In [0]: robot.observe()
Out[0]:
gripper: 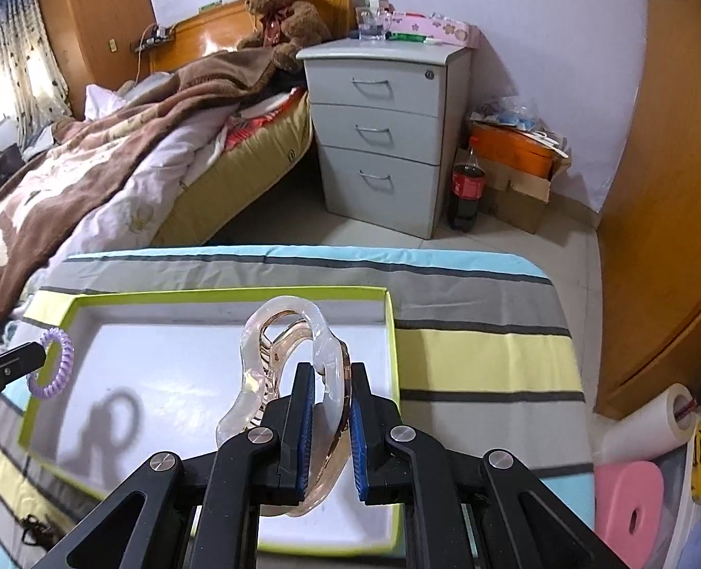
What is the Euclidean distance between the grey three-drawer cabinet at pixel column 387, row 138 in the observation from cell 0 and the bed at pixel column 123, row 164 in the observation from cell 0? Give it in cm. 70.3 cm
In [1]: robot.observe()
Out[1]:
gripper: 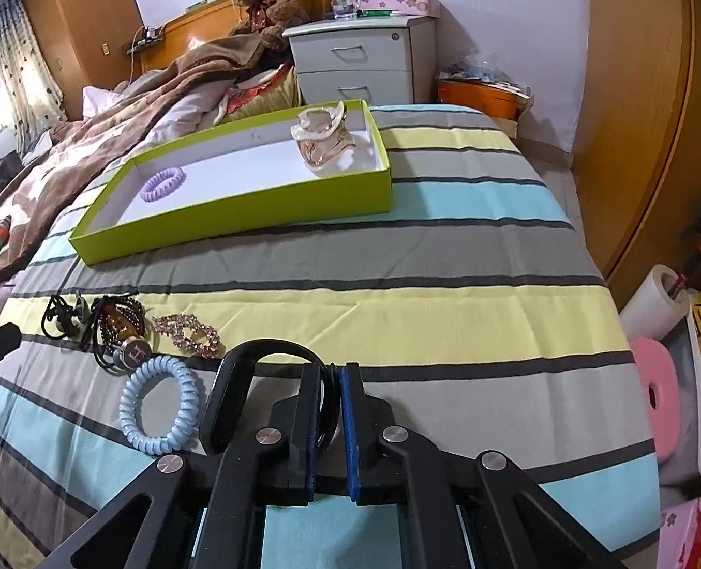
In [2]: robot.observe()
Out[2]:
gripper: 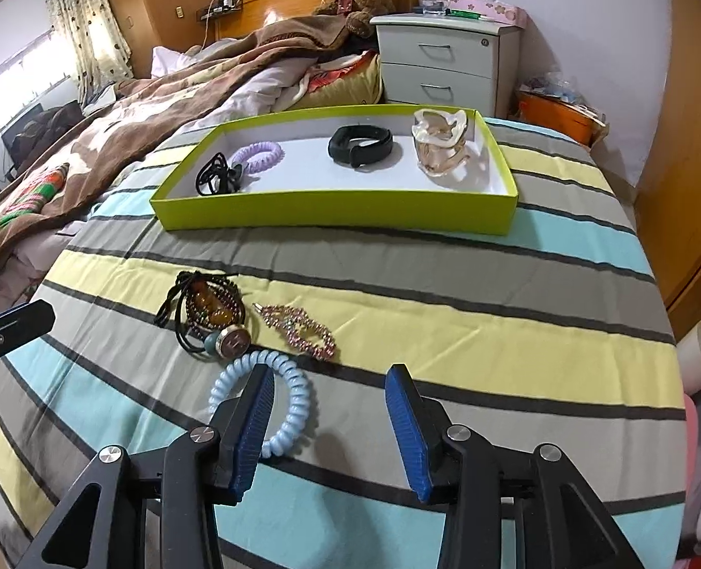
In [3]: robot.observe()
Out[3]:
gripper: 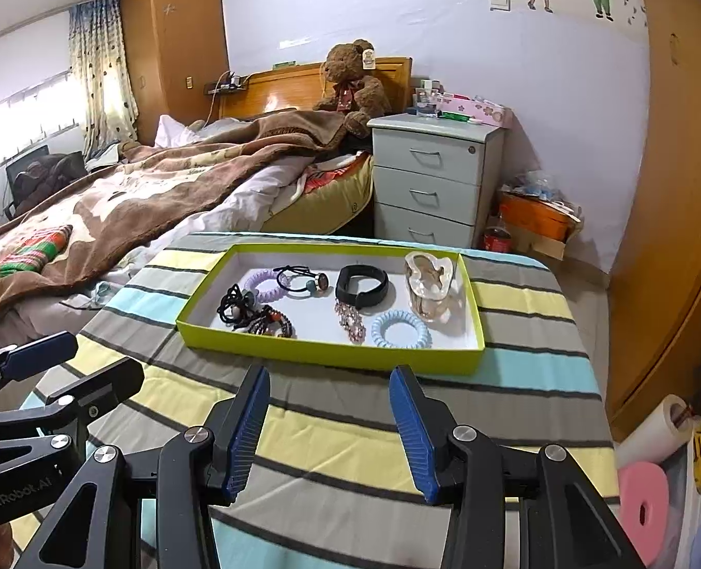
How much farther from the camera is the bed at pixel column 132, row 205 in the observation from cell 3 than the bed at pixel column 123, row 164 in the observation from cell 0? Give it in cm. 11.3 cm
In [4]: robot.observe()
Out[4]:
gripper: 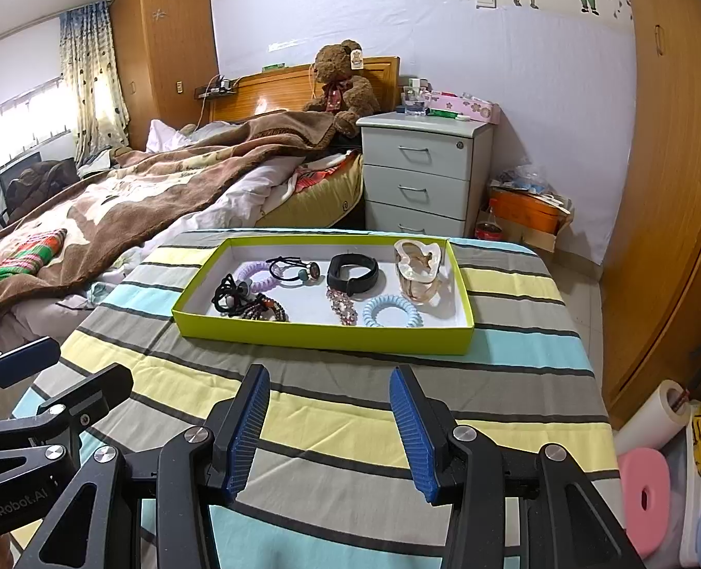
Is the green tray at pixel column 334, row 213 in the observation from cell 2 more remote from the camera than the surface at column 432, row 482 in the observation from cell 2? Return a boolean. True
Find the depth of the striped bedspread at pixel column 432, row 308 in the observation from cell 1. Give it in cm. 16.1 cm
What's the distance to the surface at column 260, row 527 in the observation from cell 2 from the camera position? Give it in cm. 10.7 cm
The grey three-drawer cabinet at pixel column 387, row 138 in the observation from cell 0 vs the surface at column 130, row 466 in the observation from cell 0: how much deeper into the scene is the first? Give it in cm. 65.5 cm
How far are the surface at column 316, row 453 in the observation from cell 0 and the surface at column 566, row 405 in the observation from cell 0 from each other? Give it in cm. 17.6 cm
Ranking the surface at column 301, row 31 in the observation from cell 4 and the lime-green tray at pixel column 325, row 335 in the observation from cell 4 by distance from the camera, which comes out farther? The surface at column 301, row 31 in the observation from cell 4
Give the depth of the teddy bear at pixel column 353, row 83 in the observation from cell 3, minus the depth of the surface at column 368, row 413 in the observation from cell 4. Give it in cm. 87.7 cm
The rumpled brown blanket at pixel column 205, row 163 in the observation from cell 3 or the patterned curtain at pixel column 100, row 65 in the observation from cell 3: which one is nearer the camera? The rumpled brown blanket
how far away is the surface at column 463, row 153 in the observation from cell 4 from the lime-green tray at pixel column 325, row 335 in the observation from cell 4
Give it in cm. 84.6 cm
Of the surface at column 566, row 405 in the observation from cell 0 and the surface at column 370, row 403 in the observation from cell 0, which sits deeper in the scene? The surface at column 566, row 405 in the observation from cell 0
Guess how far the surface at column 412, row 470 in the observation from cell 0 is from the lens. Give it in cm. 6.2 cm
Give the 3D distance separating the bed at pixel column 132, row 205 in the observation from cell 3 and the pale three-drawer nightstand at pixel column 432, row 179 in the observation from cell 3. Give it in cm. 92.5 cm
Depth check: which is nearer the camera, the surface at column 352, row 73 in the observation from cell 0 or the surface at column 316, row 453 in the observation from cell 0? The surface at column 316, row 453 in the observation from cell 0
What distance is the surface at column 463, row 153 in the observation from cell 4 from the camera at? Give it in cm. 87.7 cm
